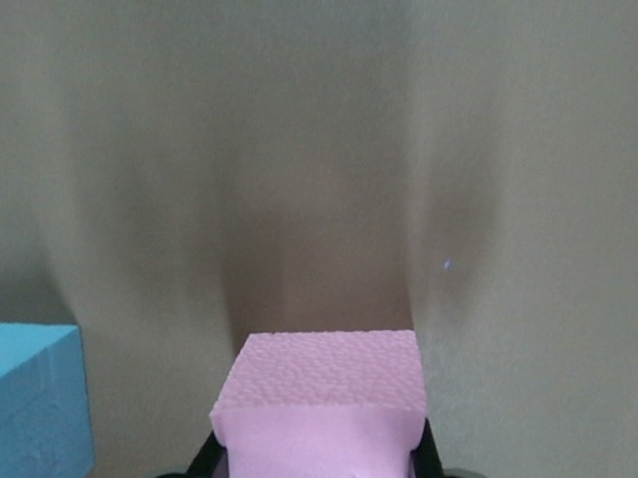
The spot at pixel (38, 415) is how far from the spot at pixel (167, 164)? Measure in cm. Number only. 9
How far is the spot at pixel (148, 201) from where the picture was taken? Measure in cm. Number only. 18
What's the camera depth reading for the spot at pixel (217, 90)? Measure in cm. Number only. 17
Depth check: which is nearer the camera, the spot at pixel (161, 182) or the spot at pixel (374, 375)? spot at pixel (374, 375)
How far is the spot at pixel (271, 32) from where the picture was taken? Measure in cm. Number only. 17
What depth does the camera see the spot at pixel (38, 415) at? Measure in cm. Number only. 17
